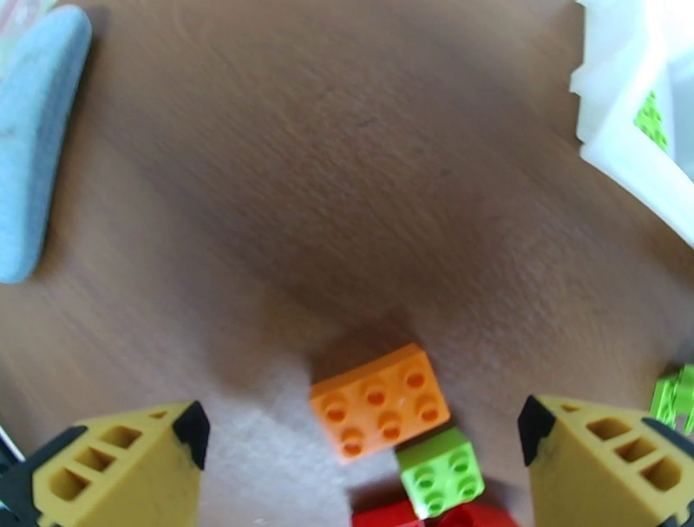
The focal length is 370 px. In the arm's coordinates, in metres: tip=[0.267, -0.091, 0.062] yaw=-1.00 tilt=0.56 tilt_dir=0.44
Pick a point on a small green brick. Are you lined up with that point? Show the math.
Small green brick: at (440, 472)
Going straight down, the gripper lands at: (351, 393)
Error right in the picture: about 0.038 m
Error up in the picture: about -0.040 m
Picture right, in the arm's axes = (cos(yaw), sin(yaw)) = (cos(-1.00), sin(-1.00)) = (0.540, -0.841)
Picture up, in the arm's axes = (-sin(yaw), cos(yaw)) = (0.841, 0.540)
Move = error right * picture right + error up * picture up = 0.038 * (0.540, -0.841) + (-0.040) * (0.841, 0.540) = (-0.013, -0.054) m
Target = tip + move = (0.267, -0.091) + (-0.013, -0.054) = (0.254, -0.145) m
Distance to move = sqrt((-0.013)^2 + (-0.054)^2) = 0.056 m
Lined up (within 0.02 m)? 0.056 >= 0.02, so no
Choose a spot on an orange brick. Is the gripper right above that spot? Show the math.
Orange brick: at (379, 400)
Going straight down, the gripper lands at: (351, 393)
Error right in the picture: about 0.011 m
Error up in the picture: about -0.003 m
Picture right, in the arm's axes = (cos(yaw), sin(yaw)) = (cos(-1.00), sin(-1.00)) = (0.540, -0.841)
Picture up, in the arm's axes = (-sin(yaw), cos(yaw)) = (0.841, 0.540)
Move = error right * picture right + error up * picture up = 0.011 * (0.540, -0.841) + (-0.003) * (0.841, 0.540) = (0.003, -0.011) m
Target = tip + move = (0.267, -0.091) + (0.003, -0.011) = (0.270, -0.102) m
Distance to move = sqrt(0.003^2 + (-0.011)^2) = 0.011 m
Lined up (within 0.02 m)? 0.011 < 0.02, so yes
